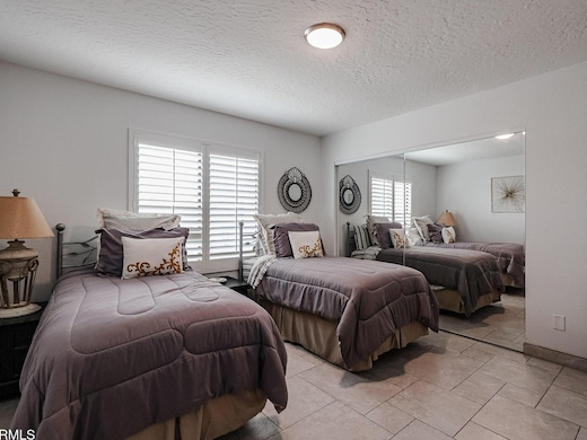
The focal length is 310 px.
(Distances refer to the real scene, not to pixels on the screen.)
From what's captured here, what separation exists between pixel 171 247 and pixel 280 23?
1.90m

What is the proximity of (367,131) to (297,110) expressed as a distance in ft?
3.57

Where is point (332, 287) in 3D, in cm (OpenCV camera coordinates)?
(34, 56, 256)

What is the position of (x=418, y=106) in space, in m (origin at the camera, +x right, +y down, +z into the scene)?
(1.45, -1.31, 3.45)

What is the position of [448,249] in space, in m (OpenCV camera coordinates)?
(1.78, 0.34, 3.40)

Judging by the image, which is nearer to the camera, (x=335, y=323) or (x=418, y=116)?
(x=335, y=323)

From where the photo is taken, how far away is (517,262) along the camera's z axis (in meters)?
2.81

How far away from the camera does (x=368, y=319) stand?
2.37 meters

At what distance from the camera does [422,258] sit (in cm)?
358

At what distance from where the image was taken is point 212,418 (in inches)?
65.7

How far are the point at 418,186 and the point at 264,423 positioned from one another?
2955mm

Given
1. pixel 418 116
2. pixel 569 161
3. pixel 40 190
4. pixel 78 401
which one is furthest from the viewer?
pixel 418 116

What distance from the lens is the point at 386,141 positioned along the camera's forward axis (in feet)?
12.8

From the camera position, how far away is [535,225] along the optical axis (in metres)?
2.63

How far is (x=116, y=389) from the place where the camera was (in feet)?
4.49

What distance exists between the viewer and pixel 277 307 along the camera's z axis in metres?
3.28

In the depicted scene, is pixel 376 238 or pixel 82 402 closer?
pixel 82 402

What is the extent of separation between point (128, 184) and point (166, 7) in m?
1.86

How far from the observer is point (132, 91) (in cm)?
331

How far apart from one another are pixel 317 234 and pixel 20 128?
297 centimetres

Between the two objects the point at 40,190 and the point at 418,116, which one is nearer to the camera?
the point at 40,190

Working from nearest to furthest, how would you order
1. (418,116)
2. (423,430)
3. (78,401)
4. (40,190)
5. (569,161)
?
1. (78,401)
2. (423,430)
3. (569,161)
4. (40,190)
5. (418,116)

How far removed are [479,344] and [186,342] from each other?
109 inches
